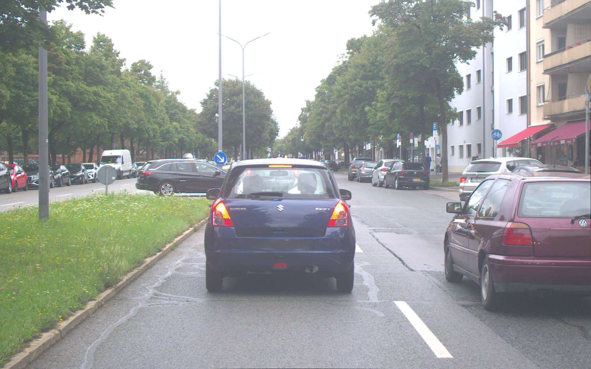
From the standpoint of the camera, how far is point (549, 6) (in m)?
66.2

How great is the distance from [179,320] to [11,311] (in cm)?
178

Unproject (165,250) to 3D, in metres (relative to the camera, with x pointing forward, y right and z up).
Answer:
(15.68, -1.90, -1.03)

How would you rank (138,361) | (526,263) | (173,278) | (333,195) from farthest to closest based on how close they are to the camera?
(173,278), (333,195), (526,263), (138,361)

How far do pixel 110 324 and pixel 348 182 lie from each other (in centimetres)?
316

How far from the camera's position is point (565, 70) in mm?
60289

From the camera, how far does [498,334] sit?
9.37m

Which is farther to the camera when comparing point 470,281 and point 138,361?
point 470,281

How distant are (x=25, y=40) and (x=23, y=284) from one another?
3.43m

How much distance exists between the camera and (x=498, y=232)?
983 cm

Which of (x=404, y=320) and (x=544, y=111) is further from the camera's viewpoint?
(x=544, y=111)

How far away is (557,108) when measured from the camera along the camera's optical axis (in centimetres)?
6220

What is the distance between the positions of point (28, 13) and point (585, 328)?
6.73 metres

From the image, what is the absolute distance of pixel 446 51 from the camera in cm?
5309

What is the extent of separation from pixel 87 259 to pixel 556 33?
54717mm

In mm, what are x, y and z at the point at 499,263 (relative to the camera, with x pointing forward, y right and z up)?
(10188, 1990, -792)

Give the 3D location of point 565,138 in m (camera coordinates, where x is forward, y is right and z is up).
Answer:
(54.78, 14.11, 2.18)

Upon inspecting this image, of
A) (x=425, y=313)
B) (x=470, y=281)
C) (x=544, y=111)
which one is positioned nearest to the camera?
(x=425, y=313)

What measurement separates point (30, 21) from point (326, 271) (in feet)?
14.8

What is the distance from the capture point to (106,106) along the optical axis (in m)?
79.7

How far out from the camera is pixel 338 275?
1116 cm

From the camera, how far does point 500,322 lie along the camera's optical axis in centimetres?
999

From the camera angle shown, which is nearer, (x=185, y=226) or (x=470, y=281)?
(x=470, y=281)
